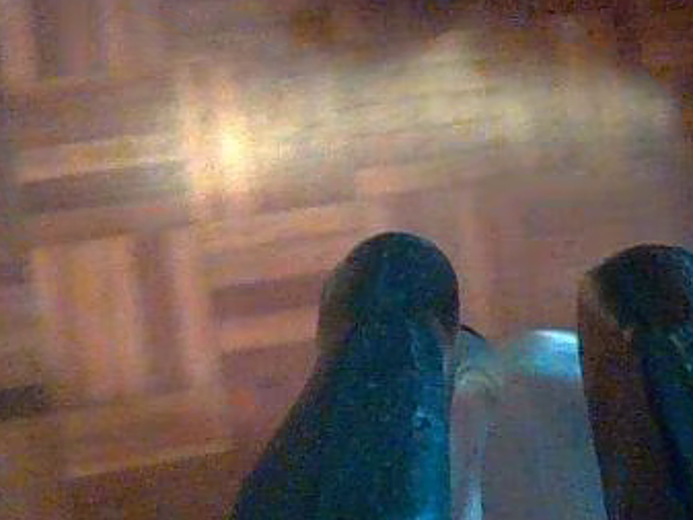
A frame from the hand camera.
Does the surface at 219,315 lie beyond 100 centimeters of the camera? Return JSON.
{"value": false}

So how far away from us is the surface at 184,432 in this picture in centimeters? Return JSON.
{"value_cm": 64.1}

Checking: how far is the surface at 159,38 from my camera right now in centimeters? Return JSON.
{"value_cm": 66.1}

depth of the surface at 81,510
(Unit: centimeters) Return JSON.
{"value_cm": 64.5}

